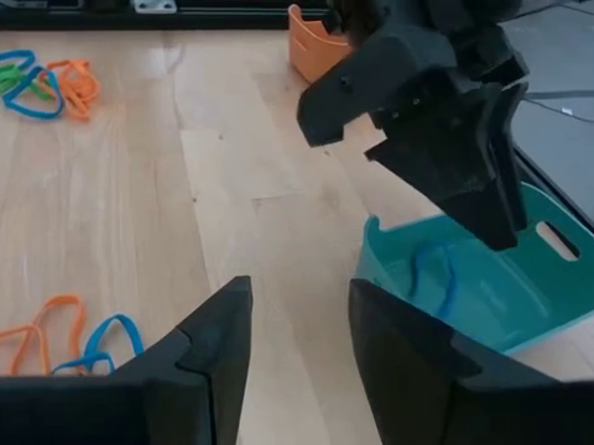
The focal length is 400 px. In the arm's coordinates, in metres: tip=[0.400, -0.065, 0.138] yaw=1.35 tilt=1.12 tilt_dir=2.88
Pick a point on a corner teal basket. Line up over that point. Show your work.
Corner teal basket: at (530, 292)
Going straight down, the gripper lands at: (264, 440)
Offset right in the image ≈ 0.196 m
Offset up in the image ≈ 0.102 m
Image right, in the arm's axes = (cos(yaw), sin(yaw)) = (cos(1.35), sin(1.35)) = (0.219, 0.976)
Image up, in the arm's axes = (-sin(yaw), cos(yaw)) = (-0.976, 0.219)
Move = offset right · image right + offset up · image up = 0.196 · (0.219, 0.976) + 0.102 · (-0.976, 0.219) = (-0.057, 0.214) m
New position = tip + move = (0.400, -0.065) + (-0.057, 0.214) = (0.343, 0.149) m
Distance to move = √((-0.057)² + 0.214²) = 0.221 m
Lined up before moving (within 0.02 m)? 0.221 ≥ 0.02, so no
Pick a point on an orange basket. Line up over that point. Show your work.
Orange basket: at (318, 48)
Going straight down, the gripper lands at: (264, 440)
Offset right in the image ≈ 0.052 m
Offset up in the image ≈ 0.355 m
Image right, in the arm's axes = (cos(yaw), sin(yaw)) = (cos(1.35), sin(1.35)) = (0.219, 0.976)
Image up, in the arm's axes = (-sin(yaw), cos(yaw)) = (-0.976, 0.219)
Move = offset right · image right + offset up · image up = 0.052 · (0.219, 0.976) + 0.355 · (-0.976, 0.219) = (-0.335, 0.128) m
New position = tip + move = (0.400, -0.065) + (-0.335, 0.128) = (0.065, 0.063) m
Distance to move = √((-0.335)² + 0.128²) = 0.359 m
Lined up before moving (within 0.02 m)? 0.359 ≥ 0.02, so no
